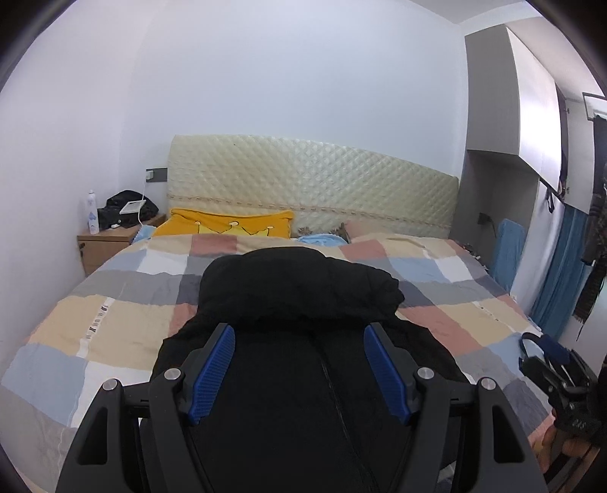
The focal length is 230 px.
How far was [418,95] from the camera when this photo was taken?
108.3 cm

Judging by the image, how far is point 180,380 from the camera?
6.9 cm

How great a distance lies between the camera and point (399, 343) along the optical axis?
0.47m

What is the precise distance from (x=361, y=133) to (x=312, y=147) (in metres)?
0.34

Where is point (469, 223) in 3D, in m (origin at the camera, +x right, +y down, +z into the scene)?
(1.259, -0.307, 1.380)

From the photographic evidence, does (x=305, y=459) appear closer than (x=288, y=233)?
Yes

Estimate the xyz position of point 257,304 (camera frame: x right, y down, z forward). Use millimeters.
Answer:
(-82, 76, 433)

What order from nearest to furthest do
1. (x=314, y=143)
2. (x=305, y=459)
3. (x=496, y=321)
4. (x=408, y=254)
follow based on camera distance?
(x=305, y=459)
(x=496, y=321)
(x=408, y=254)
(x=314, y=143)

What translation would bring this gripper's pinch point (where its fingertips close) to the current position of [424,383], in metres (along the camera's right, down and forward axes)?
(0.043, 0.007, -0.065)

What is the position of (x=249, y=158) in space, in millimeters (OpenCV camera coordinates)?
(-266, -549, 1099)

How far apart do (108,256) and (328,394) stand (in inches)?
46.43

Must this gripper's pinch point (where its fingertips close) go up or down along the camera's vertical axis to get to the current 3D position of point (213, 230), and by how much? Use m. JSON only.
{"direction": "up", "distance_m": 0.181}

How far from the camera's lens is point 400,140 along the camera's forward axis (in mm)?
1211

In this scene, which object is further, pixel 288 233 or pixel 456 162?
pixel 456 162

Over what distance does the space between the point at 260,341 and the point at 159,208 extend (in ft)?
4.16

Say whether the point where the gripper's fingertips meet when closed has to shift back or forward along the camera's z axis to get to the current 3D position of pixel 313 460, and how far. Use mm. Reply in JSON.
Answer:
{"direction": "forward", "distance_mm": 88}

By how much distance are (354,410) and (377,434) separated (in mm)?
57

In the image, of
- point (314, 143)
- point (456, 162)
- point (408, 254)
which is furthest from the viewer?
point (456, 162)

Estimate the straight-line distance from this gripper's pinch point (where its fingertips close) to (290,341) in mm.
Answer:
325

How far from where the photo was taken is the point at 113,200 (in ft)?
3.50

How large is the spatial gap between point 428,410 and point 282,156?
123.3 centimetres

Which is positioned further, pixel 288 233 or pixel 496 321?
pixel 288 233

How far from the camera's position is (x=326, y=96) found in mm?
1079

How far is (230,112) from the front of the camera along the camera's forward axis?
1.07 meters

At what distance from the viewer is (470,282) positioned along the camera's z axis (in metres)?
0.90

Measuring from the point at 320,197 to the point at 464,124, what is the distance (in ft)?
4.03

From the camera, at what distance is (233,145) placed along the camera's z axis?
3.500 ft
